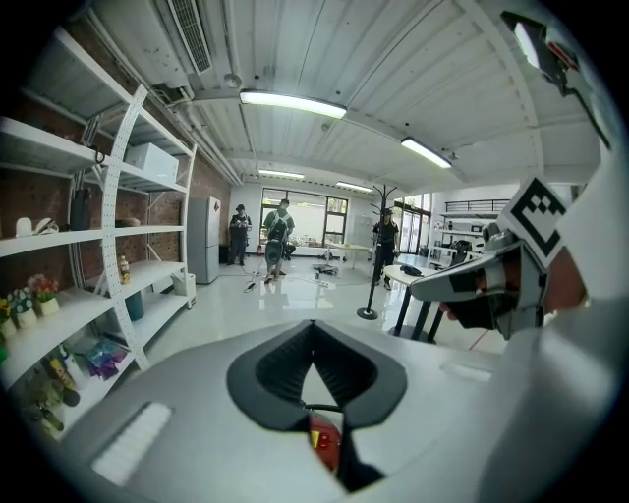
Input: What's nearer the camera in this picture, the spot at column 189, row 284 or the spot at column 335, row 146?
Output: the spot at column 189, row 284
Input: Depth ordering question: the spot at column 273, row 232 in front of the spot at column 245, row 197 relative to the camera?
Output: yep
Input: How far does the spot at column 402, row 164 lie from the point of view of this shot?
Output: roughly 2.62 m
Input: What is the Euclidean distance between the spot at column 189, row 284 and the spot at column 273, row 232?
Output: roughly 1.64 m
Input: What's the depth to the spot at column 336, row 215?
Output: roughly 4.82 m
